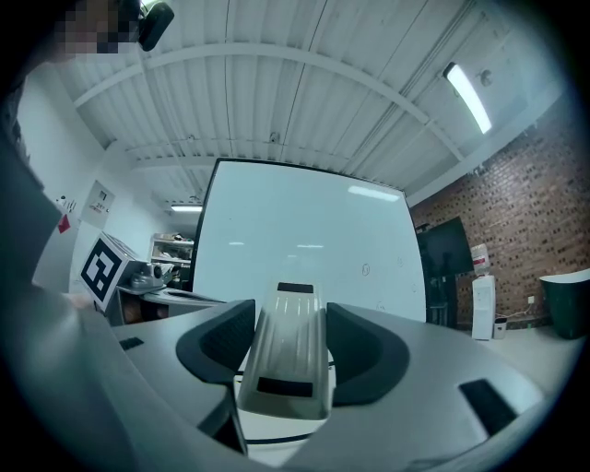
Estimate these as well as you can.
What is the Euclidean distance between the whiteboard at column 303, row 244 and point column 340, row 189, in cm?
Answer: That's roughly 33.8 centimeters.
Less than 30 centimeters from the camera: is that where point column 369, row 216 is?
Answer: Nope
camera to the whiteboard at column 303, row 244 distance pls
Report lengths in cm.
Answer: The camera is 50.9 centimeters from the whiteboard at column 303, row 244.
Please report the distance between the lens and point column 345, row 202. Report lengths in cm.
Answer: Maybe 61.4 centimeters.
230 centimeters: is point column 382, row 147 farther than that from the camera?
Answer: Nope
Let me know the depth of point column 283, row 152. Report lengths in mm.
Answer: It's 1629 millimeters away.
